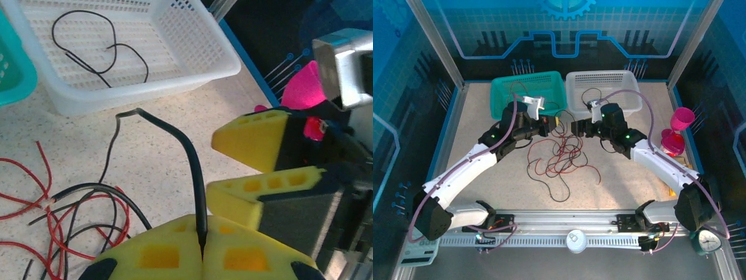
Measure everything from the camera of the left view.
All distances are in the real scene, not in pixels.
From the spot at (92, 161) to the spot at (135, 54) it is 233mm.
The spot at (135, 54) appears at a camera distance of 513mm.
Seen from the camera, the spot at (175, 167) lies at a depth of 449mm.
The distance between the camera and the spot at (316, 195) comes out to 126mm.
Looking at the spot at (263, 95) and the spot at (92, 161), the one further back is the spot at (263, 95).
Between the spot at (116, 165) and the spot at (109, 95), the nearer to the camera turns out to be the spot at (109, 95).
